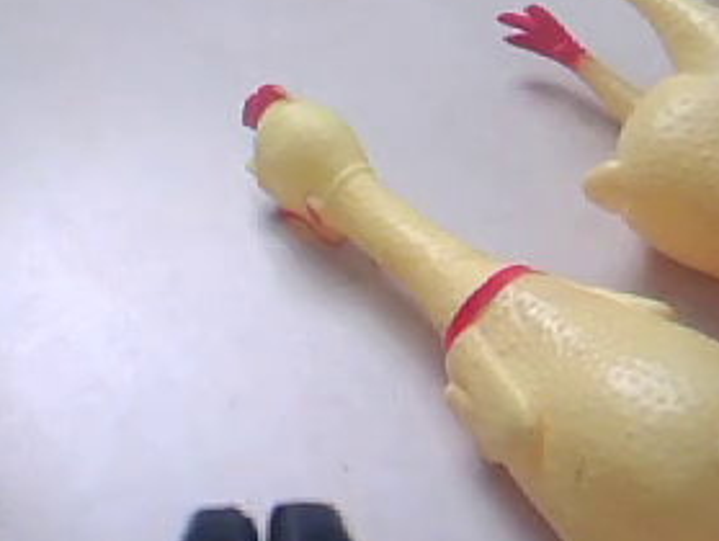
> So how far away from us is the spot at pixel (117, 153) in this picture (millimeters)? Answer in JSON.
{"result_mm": 597}
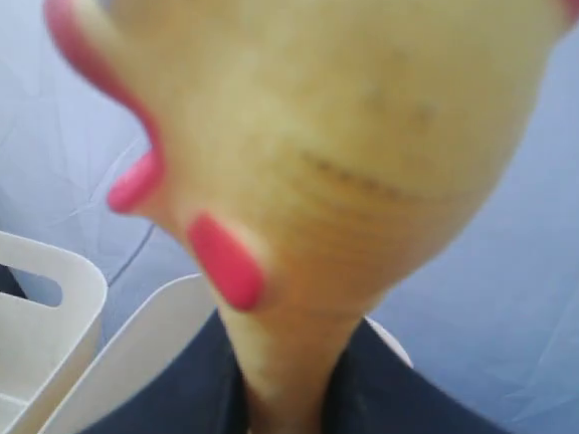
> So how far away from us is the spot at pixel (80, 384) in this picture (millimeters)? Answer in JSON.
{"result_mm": 260}
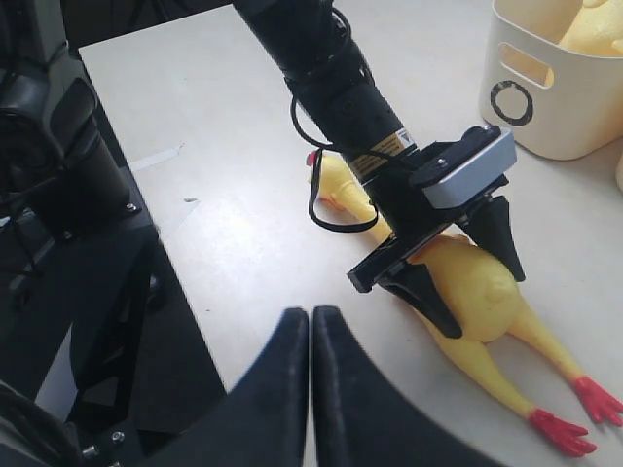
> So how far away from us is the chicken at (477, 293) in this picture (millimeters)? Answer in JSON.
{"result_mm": 384}
